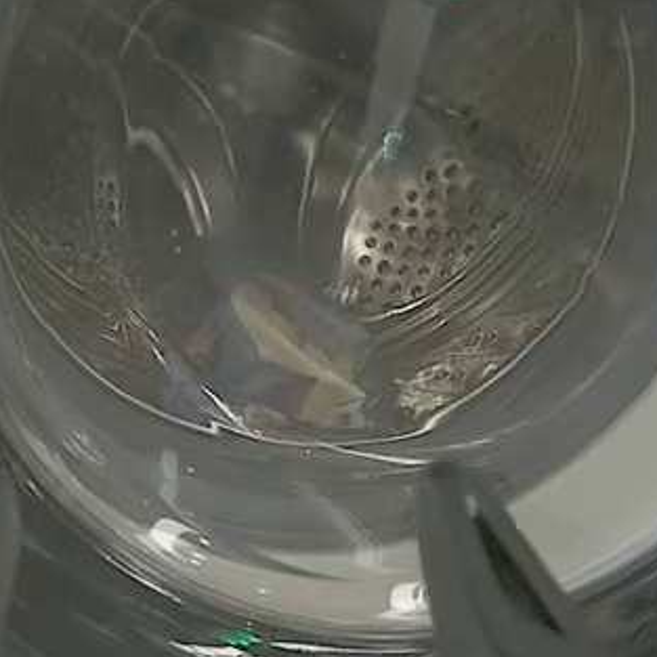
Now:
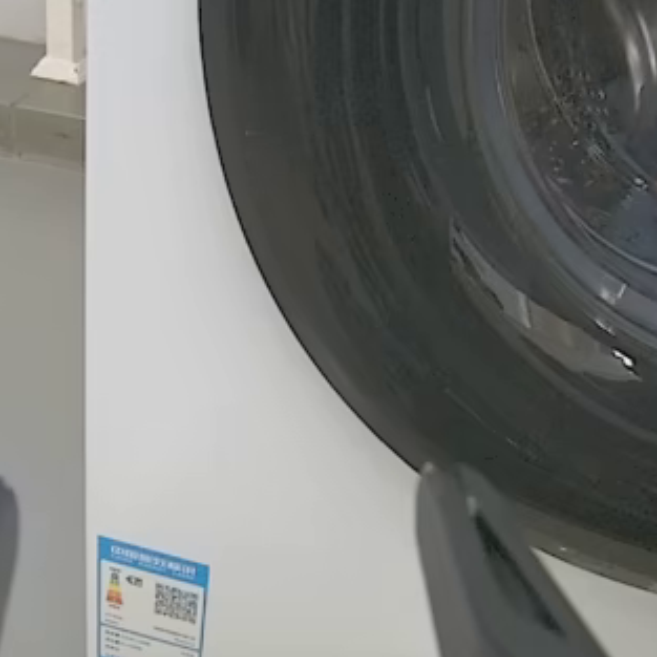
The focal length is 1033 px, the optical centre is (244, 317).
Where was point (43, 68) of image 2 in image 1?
out of view
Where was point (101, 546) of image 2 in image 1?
out of view
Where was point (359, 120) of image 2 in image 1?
out of view
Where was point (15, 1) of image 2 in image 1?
out of view
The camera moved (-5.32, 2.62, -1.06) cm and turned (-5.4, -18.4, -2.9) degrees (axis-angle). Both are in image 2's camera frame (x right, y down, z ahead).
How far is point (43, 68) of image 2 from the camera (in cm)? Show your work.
Match in image 1: out of view, so can't triangulate
Estimated depth ≈ 114.8 cm
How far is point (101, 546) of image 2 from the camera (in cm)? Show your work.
Match in image 1: out of view, so can't triangulate
Estimated depth ≈ 54.8 cm
